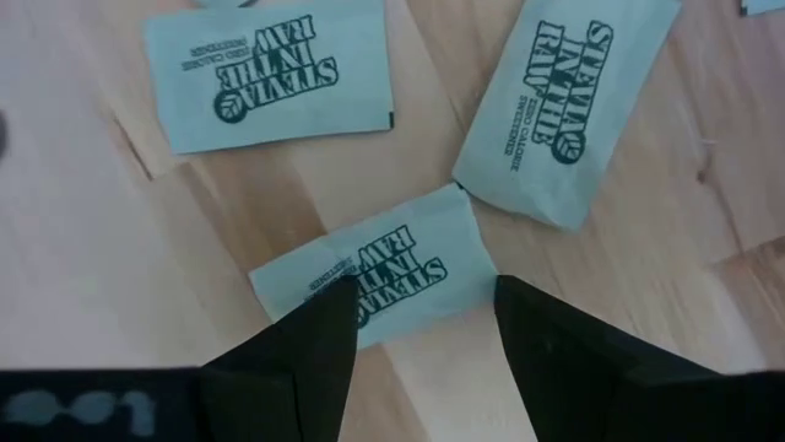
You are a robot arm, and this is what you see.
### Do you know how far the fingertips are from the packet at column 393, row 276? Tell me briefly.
approx 0.012 meters

